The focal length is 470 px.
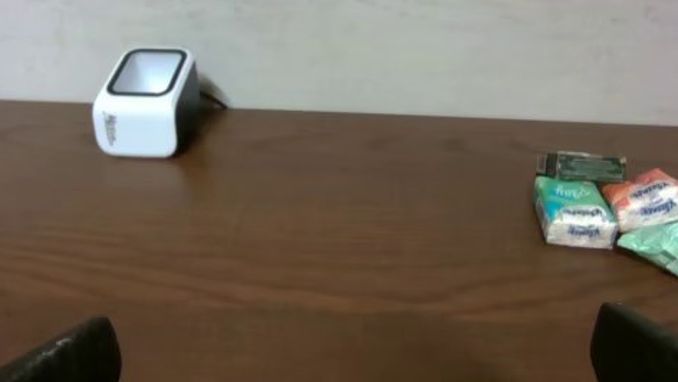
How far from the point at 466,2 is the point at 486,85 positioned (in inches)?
4.23

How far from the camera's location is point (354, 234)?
0.402 m

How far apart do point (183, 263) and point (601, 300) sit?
315 mm

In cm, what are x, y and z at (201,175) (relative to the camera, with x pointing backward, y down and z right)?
(-48.1, -1.6, -14.1)

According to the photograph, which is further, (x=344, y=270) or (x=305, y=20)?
(x=305, y=20)

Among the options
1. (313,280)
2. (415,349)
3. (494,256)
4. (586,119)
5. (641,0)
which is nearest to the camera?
(415,349)

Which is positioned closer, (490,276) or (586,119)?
(490,276)

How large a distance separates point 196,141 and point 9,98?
1.014ft

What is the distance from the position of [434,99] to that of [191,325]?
418 millimetres

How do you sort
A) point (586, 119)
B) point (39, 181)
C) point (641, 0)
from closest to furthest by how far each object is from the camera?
point (39, 181) < point (641, 0) < point (586, 119)

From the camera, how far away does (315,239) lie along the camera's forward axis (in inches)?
15.56

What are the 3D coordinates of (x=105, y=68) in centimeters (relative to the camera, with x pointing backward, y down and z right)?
(-60.4, -16.0, -30.3)

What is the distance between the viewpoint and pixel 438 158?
0.516m

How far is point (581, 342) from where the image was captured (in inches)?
12.02

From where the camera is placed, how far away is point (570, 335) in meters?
0.311

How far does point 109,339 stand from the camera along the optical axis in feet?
0.307

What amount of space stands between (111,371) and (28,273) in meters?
0.327

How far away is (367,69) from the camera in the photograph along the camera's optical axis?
584 millimetres

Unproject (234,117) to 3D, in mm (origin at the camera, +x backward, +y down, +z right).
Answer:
(-605, -96, -135)

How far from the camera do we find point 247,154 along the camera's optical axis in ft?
1.712

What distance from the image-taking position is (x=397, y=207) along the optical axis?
43.6cm

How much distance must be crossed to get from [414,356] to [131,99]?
0.378 m

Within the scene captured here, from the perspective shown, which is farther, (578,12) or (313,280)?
(578,12)
